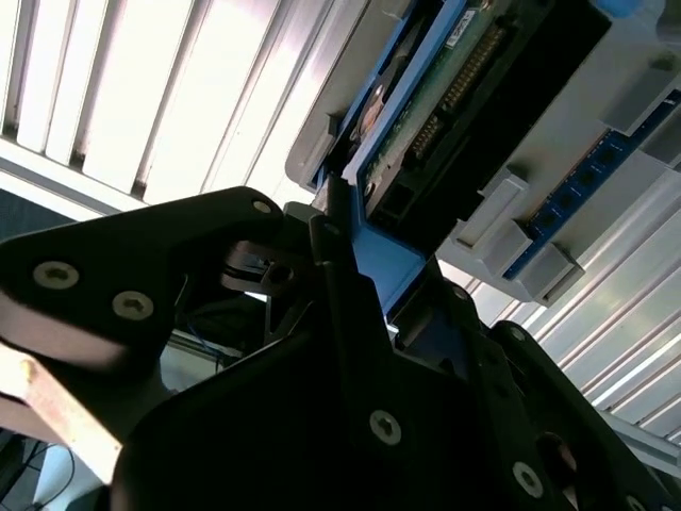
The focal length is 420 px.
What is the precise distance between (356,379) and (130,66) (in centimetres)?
24.4

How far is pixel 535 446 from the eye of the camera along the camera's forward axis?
7.2 cm

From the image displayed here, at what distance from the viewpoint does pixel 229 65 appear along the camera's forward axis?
23.7cm

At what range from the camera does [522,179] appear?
26.2 centimetres

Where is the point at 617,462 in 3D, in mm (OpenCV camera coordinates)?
(56, 42, 84)

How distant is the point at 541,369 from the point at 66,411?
101 millimetres

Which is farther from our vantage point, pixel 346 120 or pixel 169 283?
pixel 346 120

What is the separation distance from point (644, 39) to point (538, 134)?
0.068 metres

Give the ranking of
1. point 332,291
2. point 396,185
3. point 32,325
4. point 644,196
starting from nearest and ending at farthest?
point 32,325
point 332,291
point 396,185
point 644,196

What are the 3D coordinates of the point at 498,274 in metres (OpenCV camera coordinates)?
(0.104, 0.014, 0.275)

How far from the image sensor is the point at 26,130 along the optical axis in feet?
0.842

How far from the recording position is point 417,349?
0.382ft

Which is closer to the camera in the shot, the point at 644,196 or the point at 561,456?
the point at 561,456

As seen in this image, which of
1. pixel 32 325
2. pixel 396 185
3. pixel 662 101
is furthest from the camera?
pixel 662 101

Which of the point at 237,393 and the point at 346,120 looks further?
the point at 346,120

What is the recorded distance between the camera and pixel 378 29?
22.2 centimetres

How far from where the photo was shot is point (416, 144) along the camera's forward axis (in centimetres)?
10.8

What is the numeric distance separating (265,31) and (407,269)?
0.174 metres

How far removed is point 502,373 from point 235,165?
0.220 meters

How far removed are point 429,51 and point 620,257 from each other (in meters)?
0.255

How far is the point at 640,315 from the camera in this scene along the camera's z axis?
0.325 meters

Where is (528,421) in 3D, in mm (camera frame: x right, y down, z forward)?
(35, 31, 77)

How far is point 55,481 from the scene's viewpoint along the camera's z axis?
58.38 inches
